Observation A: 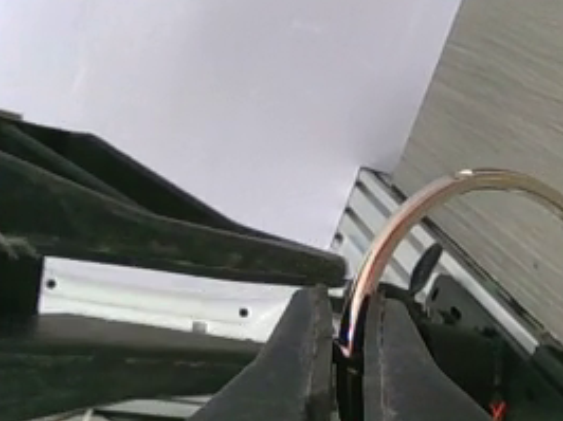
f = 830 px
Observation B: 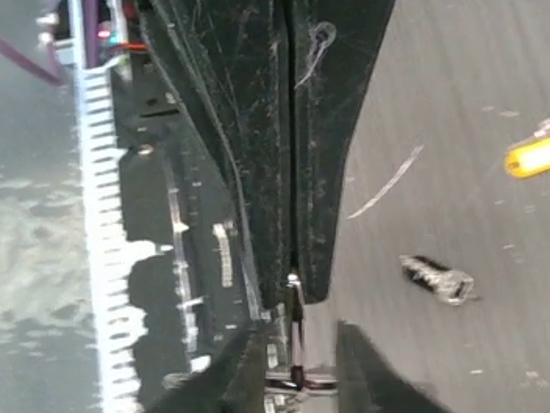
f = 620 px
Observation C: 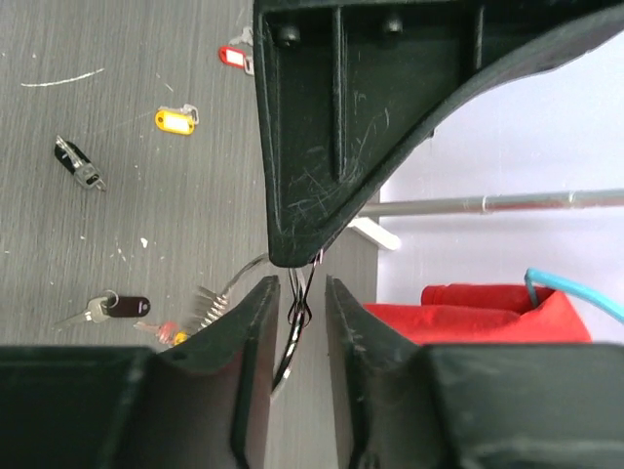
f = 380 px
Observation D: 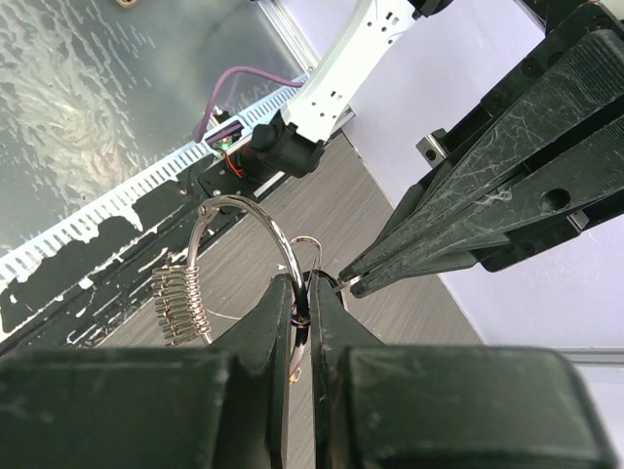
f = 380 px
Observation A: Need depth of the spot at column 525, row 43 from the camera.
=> 61.6 centimetres.
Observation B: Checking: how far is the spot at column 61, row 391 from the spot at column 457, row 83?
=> 38.1 centimetres.
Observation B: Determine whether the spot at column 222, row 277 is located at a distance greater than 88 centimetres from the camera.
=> No.
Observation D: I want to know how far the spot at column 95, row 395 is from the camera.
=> 3.2 centimetres.
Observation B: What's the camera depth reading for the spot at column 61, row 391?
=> 44.2 centimetres.
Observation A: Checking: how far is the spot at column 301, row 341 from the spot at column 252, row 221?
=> 71.5 centimetres.
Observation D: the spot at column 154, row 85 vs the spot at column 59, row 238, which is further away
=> The spot at column 154, row 85.
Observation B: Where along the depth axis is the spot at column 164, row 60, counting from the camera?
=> 15.0 centimetres.
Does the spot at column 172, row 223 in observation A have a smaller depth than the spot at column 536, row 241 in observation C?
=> Yes.
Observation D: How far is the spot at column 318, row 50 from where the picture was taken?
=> 76.2 centimetres.
